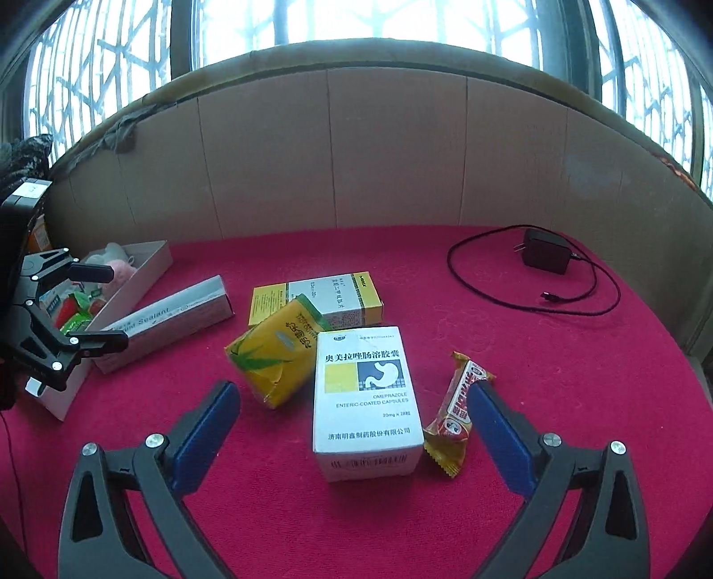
- What distance is point (290, 488) from the camera at?
- 13.6 cm
- How far does point (558, 396) lie from the point of view of this shot?
- 16.4 cm
- Which one is deeper in the image, point (318, 456) or point (156, 369)?
- Point (156, 369)
- Guess how far point (574, 415) is from the lens.
- 14.7 cm
